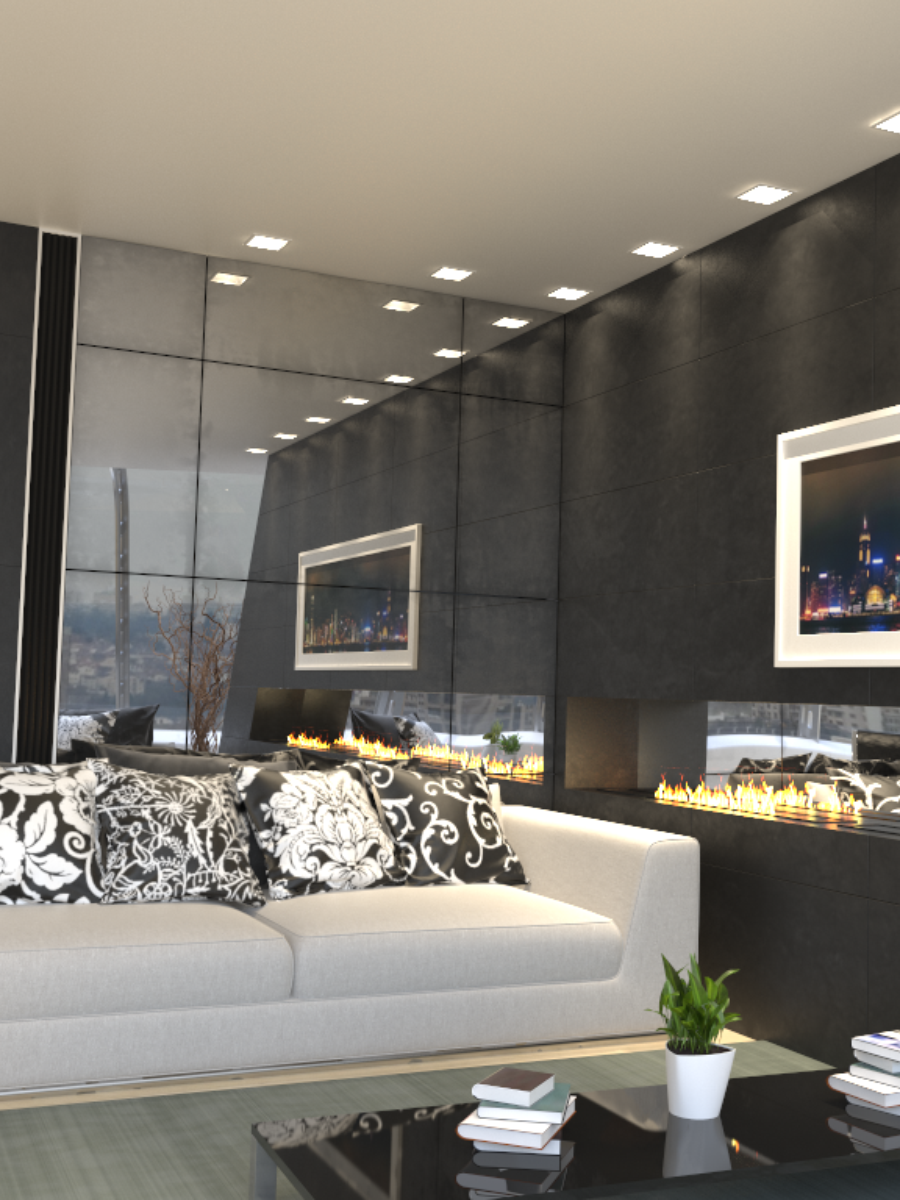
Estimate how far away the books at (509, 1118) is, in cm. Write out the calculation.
Edges: (465, 1117), (572, 1116)
Real size ≈ 23.4 cm
Size in pixels = √((572 - 465)² + (1117 - 1116)²) = 107 px
Focal length ≈ 1390 px
Depth = focal length × real size / size in pixels = 1390 × 23.4 / 107 = 304.0 cm
